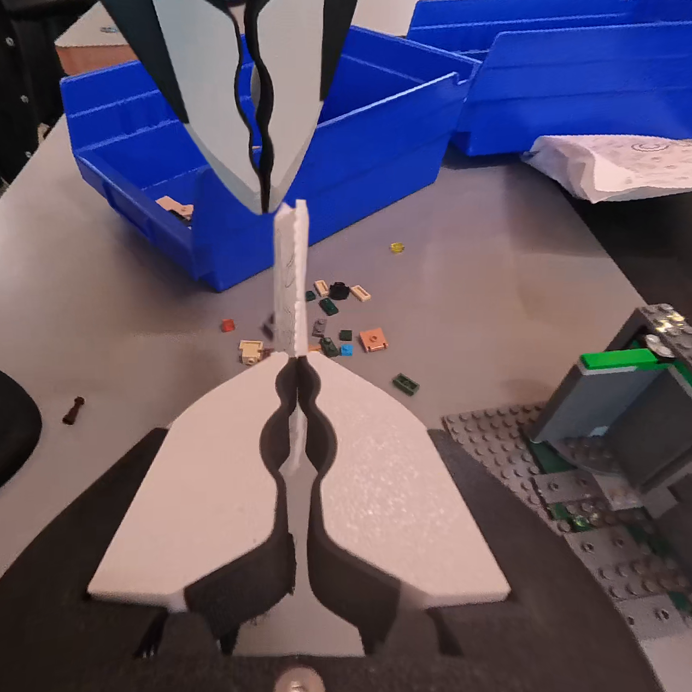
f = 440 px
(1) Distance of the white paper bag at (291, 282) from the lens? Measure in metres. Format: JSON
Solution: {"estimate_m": 0.146}
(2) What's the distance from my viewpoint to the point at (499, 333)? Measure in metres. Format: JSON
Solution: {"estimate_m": 0.331}
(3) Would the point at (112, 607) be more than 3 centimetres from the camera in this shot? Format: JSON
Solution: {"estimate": true}
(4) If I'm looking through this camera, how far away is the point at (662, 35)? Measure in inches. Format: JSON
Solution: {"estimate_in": 17.3}
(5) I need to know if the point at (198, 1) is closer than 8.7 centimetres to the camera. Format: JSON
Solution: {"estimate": false}
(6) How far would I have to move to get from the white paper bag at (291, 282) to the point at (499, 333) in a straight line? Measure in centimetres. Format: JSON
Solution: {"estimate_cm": 22.4}
